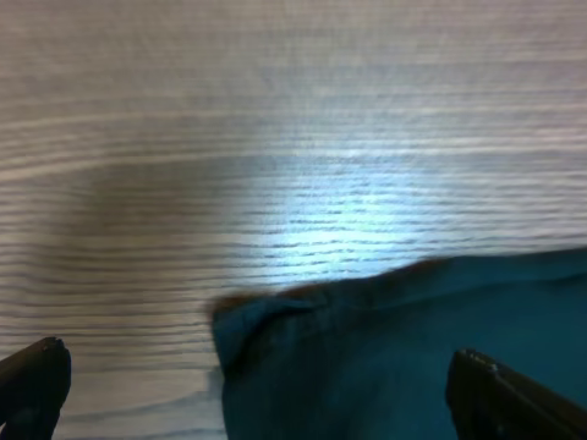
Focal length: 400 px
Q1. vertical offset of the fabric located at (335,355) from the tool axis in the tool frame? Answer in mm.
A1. down by 53

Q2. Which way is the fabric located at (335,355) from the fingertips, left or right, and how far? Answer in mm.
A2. right by 32

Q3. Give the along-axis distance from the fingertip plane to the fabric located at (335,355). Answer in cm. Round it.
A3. 6

